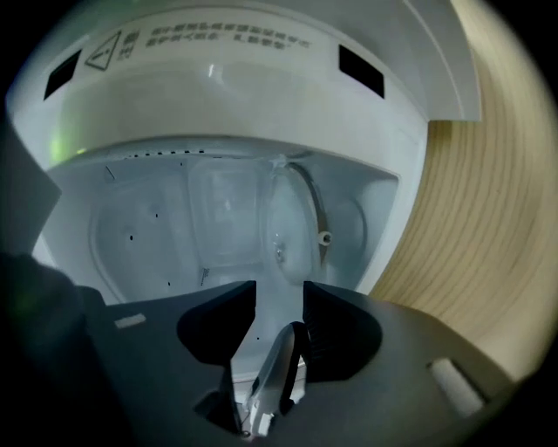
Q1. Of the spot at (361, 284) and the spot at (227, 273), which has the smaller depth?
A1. The spot at (361, 284) is nearer.

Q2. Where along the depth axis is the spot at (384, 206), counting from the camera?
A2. I'd estimate 5.7 cm.

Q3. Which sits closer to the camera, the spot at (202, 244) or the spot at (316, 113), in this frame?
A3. The spot at (316, 113) is nearer the lens.

